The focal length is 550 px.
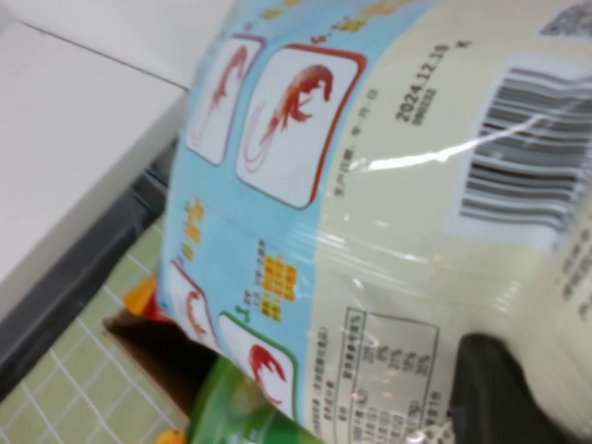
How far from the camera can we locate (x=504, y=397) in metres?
0.09

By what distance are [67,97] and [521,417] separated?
707 millimetres

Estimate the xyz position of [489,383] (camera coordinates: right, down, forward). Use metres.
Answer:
(0.034, 0.026, 0.094)

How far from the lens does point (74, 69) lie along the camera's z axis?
28.20 inches

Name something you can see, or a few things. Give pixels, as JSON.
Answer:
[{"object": "bag", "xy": [370, 185]}]

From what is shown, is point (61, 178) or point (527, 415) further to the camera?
point (61, 178)

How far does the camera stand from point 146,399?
16.52 inches

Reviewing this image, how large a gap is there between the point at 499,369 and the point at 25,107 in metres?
0.74

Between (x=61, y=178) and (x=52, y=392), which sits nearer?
(x=52, y=392)

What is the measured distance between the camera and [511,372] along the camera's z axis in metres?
0.10

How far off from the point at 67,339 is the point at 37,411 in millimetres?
63

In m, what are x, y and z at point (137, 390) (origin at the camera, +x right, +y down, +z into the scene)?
(-0.115, 0.123, 0.426)

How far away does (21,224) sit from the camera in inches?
24.66

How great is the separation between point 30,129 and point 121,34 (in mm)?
161

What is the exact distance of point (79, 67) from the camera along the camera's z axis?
715mm

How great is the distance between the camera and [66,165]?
63.3 centimetres

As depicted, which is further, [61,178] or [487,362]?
[61,178]

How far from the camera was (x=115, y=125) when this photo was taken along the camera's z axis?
0.64 metres
